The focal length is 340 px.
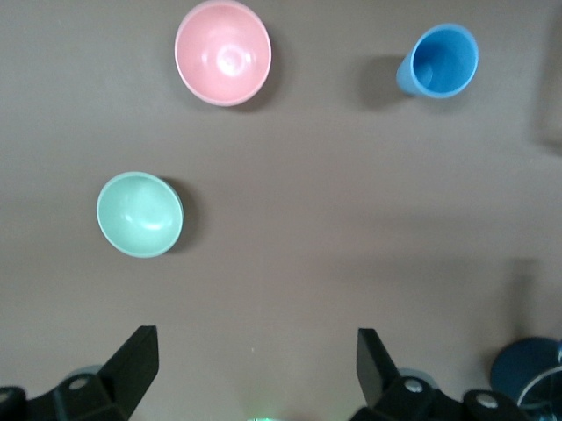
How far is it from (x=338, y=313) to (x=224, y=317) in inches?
8.16

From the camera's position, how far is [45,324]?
0.64m

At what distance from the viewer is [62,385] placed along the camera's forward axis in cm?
10.3

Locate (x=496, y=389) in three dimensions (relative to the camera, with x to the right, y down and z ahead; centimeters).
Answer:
(38.1, 31.8, 60.0)

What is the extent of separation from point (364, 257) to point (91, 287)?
1.623 ft

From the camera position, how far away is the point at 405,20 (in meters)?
0.50

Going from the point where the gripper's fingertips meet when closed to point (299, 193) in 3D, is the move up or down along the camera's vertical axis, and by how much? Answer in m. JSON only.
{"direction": "up", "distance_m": 0.090}

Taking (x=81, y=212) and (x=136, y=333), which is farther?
(x=81, y=212)

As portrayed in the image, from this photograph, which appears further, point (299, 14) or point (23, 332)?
point (23, 332)

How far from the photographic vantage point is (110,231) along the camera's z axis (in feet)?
1.77

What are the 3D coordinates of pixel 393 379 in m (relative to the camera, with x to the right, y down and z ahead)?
(0.037, 0.055, 0.111)

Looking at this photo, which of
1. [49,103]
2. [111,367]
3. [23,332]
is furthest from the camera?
[23,332]

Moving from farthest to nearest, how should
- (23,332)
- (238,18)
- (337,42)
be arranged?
(23,332), (337,42), (238,18)

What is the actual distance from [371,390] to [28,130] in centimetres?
65.8

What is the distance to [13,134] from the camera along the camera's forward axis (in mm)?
559

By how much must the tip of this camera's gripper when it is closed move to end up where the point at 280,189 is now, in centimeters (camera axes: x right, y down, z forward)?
(0.6, -9.8, 40.1)

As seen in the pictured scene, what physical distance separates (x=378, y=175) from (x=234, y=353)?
16.45 inches

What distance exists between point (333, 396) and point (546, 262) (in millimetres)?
451

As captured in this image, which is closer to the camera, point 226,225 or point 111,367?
point 111,367

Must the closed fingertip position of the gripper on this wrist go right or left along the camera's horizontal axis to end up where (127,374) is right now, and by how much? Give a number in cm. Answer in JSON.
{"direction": "left", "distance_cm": 4.5}

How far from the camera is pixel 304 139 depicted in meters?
0.55

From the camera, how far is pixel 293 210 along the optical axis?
1.876ft

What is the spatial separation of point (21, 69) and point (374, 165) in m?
0.58

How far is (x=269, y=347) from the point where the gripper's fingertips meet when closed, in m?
0.51

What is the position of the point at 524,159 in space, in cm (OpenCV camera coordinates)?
(38.8, -8.5, 54.1)

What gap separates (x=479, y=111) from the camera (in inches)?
20.75

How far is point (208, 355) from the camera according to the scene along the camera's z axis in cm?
63.9
